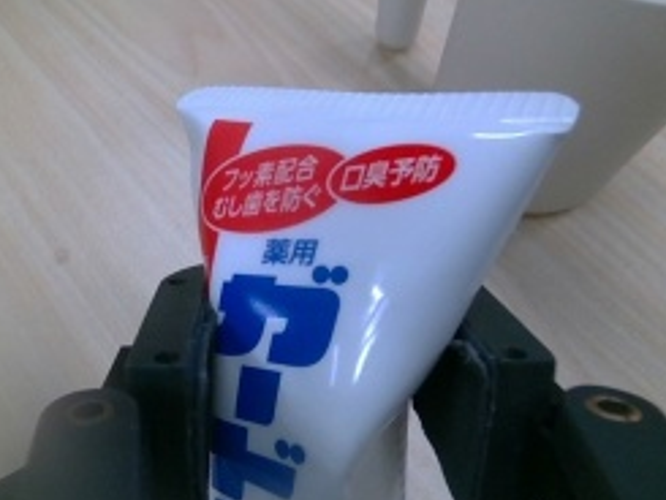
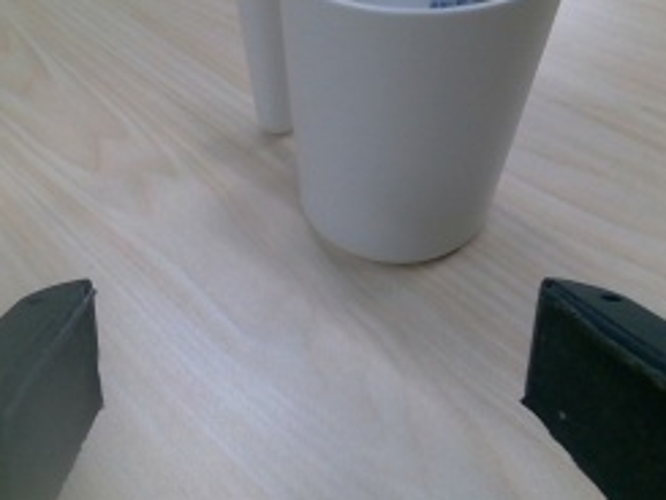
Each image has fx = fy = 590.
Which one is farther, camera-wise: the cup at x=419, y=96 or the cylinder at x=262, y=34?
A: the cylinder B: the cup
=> A
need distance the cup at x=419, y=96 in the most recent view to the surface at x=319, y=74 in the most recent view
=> 2.8 centimeters
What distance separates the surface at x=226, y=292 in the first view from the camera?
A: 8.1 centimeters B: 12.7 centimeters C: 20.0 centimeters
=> A
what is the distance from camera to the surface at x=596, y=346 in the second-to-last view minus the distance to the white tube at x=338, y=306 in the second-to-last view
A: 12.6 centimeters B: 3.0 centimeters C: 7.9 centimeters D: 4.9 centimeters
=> A
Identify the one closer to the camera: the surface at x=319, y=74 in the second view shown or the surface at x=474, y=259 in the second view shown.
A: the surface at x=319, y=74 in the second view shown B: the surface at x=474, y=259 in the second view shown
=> A
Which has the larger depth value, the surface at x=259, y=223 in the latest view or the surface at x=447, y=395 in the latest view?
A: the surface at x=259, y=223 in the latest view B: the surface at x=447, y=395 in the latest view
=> A
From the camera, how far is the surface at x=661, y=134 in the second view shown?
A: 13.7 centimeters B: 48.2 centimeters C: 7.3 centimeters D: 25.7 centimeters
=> D
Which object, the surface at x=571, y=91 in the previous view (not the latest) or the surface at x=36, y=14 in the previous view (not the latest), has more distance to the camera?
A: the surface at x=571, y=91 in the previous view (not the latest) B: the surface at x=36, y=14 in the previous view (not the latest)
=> B
